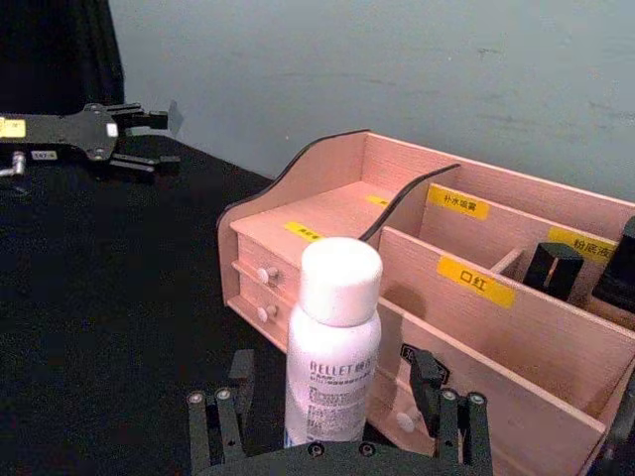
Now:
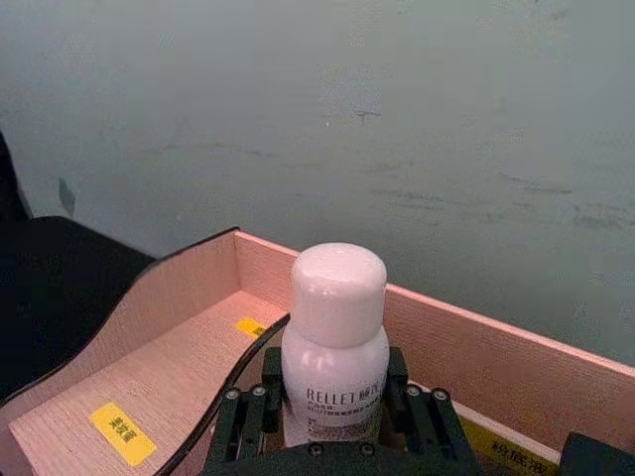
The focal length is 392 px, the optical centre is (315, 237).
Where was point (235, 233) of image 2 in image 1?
[367, 133]
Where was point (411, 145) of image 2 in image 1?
[519, 77]
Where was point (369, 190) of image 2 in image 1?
[475, 114]
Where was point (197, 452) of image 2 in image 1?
[374, 239]
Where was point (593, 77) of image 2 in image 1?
out of view
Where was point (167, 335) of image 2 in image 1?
[316, 197]
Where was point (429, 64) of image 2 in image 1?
[548, 13]
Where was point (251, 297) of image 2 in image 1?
[372, 185]
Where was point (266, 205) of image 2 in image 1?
[377, 126]
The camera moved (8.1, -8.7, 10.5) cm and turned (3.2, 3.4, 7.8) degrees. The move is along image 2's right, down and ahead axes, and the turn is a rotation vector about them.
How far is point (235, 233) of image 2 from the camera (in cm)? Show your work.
Match in image 1: (367, 133)
Lens distortion: small
Without the rotation = (367, 133) rotated by (-3.2, -3.4, -7.8) degrees = (330, 152)
Shift in x = 330 - 235 = 95 px
Pixels from centre = 330 - 315 = 15 px
Depth = (focal length * move right - pixels from centre * move ahead) / shift = (392 * 8.1 - 15 * 10.5) / 95 = (3175.2 - 157.5) / 95 = 3017.7 / 95 = 31.8 cm
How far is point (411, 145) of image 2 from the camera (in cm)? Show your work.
Match in image 1: (519, 77)
Lens distortion: small
Without the rotation = (519, 77) rotated by (-3.2, -3.4, -7.8) degrees = (466, 83)
Shift in y = 83 - 145 = -62 px
Pixels from centre = 83 - 237 = -154 px
Depth = (focal length * move down - pixels from centre * move ahead) / shift = (392 * (-8.7) - (-154) * 10.5) / (-62) = (-3410.4 - (-1617)) / (-62) = -1793.4 / (-62) = 28.9 cm
